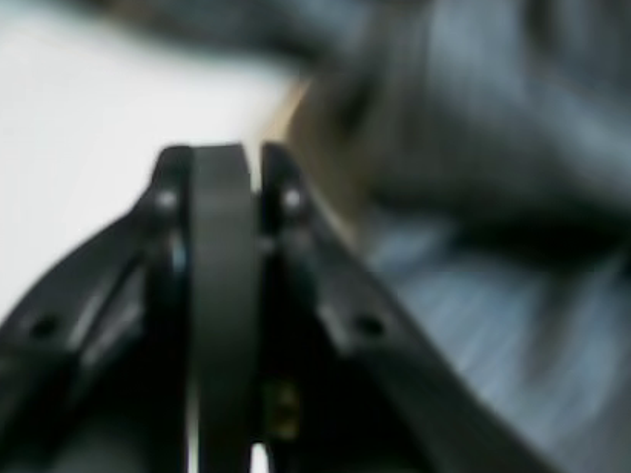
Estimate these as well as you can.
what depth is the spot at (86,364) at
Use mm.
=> Somewhere near 81 millimeters.
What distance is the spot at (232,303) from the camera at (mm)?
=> I'd estimate 98 millimeters.
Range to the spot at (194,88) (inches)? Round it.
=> The spot at (194,88) sits about 8 inches away.
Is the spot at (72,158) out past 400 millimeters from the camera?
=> no
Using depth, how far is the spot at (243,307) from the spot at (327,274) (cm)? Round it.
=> 1 centimeter
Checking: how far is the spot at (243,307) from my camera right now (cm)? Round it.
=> Looks like 10 centimeters.
